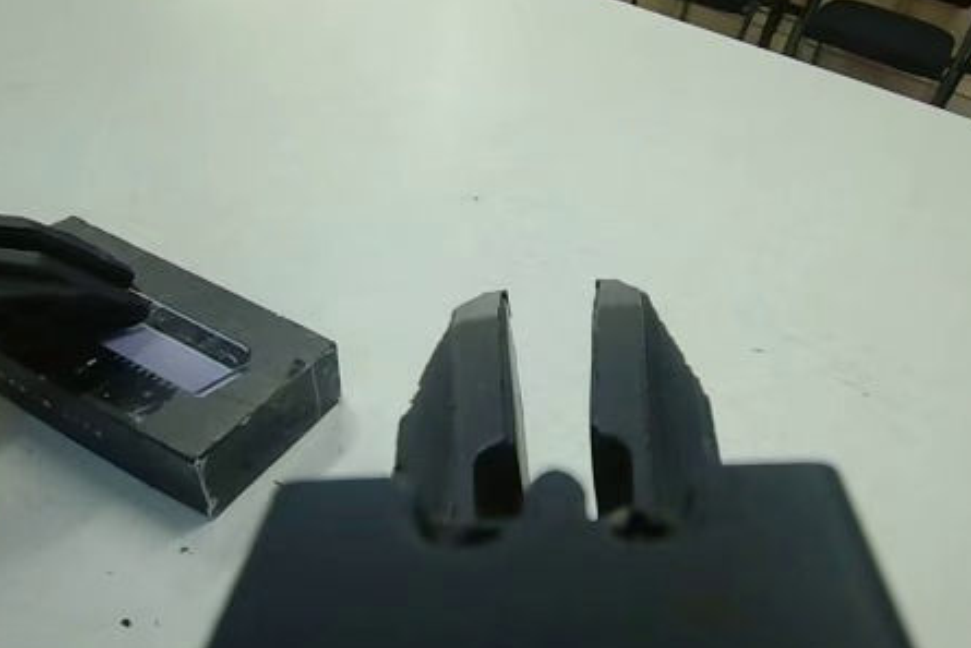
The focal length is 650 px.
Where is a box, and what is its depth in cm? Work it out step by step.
Position in the image: (221, 422)
Endpoints: (100, 455), (201, 277)
Size in pixels = √((201 - 100)² + (455 - 277)²) = 205 px
True size ≈ 6.0 cm
Depth = focal length · true size / size in pixels = 650 · 6.0 / 205 = 19.0 cm
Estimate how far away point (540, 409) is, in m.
0.226
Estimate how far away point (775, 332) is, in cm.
28.1
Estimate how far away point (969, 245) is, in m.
0.371
